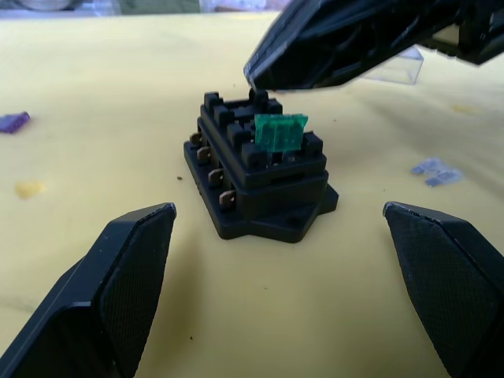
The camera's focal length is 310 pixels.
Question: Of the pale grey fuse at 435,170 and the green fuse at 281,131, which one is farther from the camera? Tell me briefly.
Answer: I think the pale grey fuse.

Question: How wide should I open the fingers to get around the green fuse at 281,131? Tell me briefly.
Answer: Just about 18 millimeters.

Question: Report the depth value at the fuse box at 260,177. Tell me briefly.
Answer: Roughly 109 millimeters from the viewpoint.

